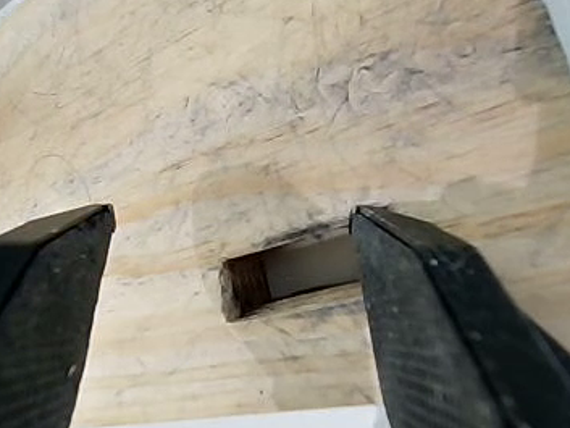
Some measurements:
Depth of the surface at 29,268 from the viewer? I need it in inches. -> About 2.6 in.
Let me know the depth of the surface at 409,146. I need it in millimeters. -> About 96 mm.
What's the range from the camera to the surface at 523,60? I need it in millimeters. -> About 98 mm.
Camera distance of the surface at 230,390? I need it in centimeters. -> About 11.3 cm.
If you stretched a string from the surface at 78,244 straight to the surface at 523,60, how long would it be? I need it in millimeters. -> About 90 mm.
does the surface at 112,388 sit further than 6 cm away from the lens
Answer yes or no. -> Yes.
